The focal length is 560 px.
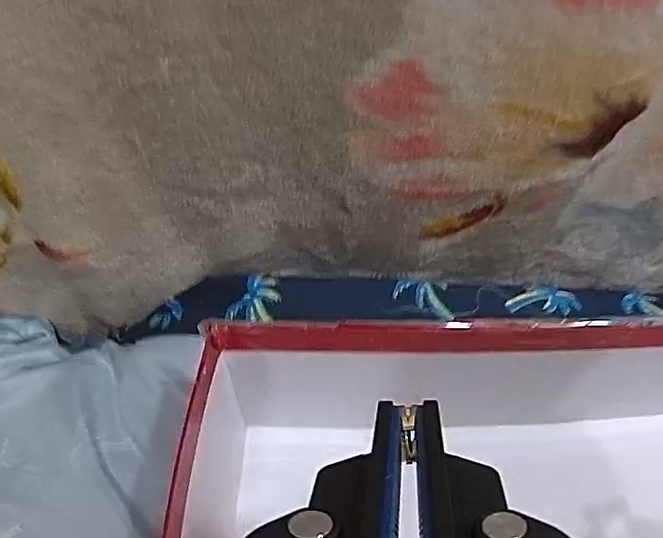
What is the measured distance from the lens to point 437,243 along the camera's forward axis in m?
0.34

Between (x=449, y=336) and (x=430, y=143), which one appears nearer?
(x=449, y=336)

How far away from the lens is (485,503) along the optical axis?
0.09m

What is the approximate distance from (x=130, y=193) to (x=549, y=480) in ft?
0.95

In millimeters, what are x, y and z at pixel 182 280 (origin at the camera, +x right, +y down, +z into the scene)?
(-101, 8, 368)

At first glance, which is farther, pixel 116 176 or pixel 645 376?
pixel 116 176

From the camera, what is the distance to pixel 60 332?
404 millimetres

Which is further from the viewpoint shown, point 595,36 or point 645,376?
point 645,376

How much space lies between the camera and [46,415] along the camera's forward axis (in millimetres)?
320

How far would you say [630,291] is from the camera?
14.26 inches

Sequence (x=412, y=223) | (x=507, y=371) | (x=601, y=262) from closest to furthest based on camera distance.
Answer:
(x=507, y=371), (x=412, y=223), (x=601, y=262)

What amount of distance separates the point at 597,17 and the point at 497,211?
135 mm

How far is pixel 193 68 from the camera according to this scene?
253 millimetres

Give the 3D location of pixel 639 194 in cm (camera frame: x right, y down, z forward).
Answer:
(19.2, -4.8, 31.0)

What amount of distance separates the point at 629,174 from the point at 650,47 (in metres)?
0.09

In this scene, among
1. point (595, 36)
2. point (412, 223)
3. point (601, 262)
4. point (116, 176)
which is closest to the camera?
point (595, 36)

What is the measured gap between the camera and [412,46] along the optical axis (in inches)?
9.48

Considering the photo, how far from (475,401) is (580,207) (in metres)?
0.14

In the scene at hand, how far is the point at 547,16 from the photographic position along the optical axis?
22.3cm

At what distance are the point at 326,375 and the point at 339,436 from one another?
5.4 cm

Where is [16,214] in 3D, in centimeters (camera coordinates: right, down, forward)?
(-20.4, -3.4, 31.7)

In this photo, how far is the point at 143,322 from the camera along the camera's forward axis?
1.214ft

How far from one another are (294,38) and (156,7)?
0.219 ft
